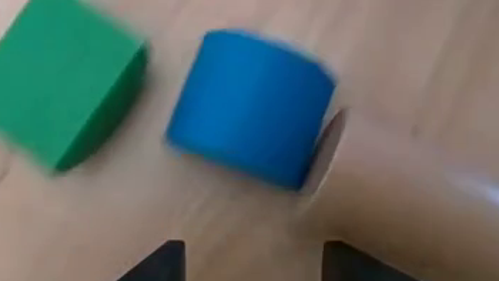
**Scrolling through this picture from its lower end, which of the blue short cylinder at 250,107 or the plain wood cylinder at 448,234 do you come across first?**
The plain wood cylinder.

**If a robot sorting these two by position mixed up its rule and ordered them right-to-left instead of left-to-right, which comes first, the green cube at 52,73 or the plain wood cylinder at 448,234?**
The plain wood cylinder.

**A tray lid slides in from the camera's right side. Which is hidden first: the plain wood cylinder at 448,234 or the green cube at 52,73?**
The plain wood cylinder.

**Taking image rows numbered from the bottom, is the row of the plain wood cylinder at 448,234 minus the row of the green cube at 52,73 positive or negative?**
Negative.

